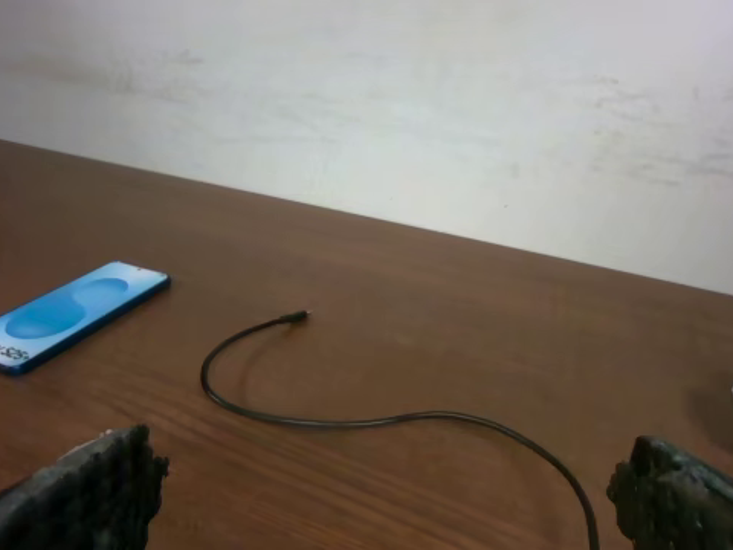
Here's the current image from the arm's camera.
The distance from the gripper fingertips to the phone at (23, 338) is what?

41.2 centimeters

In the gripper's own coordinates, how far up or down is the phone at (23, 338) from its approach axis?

down 13.6 centimeters

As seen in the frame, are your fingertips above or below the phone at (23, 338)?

below

